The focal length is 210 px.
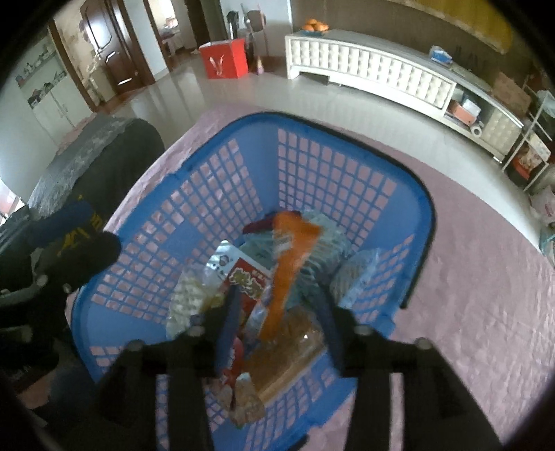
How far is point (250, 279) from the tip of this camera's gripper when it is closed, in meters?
0.059

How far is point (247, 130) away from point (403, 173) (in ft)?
0.423

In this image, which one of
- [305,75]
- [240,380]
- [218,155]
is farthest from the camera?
[305,75]

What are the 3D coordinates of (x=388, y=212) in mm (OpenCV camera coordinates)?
(88, -18, 151)

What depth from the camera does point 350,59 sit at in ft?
3.006

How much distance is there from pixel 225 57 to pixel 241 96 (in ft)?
1.496

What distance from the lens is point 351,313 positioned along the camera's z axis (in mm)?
89

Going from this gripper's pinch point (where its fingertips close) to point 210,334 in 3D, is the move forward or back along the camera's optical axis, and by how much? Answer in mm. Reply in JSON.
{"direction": "back", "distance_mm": 58}

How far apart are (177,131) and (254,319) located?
1.370 metres

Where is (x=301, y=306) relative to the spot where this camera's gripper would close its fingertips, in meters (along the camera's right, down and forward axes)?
(0.019, 0.024, 0.043)

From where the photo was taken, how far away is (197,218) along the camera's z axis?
184 mm

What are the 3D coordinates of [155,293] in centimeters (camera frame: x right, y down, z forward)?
(-11.8, 5.6, 17.5)

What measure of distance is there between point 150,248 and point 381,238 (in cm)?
19.6

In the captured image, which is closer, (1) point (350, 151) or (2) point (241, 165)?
(1) point (350, 151)

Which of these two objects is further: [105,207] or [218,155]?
[105,207]

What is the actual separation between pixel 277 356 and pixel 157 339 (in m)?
0.138

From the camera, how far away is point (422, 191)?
0.379ft

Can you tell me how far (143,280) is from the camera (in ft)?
0.521

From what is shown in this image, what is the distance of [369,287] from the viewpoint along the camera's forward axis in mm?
140

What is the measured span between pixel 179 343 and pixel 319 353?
0.344ft

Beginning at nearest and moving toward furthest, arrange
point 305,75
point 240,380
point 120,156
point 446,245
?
point 240,380
point 446,245
point 120,156
point 305,75

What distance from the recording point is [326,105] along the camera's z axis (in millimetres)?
1069

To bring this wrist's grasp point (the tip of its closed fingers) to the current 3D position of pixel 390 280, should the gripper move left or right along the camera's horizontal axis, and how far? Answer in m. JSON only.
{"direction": "right", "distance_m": 0.066}

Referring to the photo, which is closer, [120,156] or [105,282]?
[105,282]

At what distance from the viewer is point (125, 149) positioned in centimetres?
45.9

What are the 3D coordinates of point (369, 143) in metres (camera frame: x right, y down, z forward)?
(0.152, -0.152, 0.305)

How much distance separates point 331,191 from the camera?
0.186m
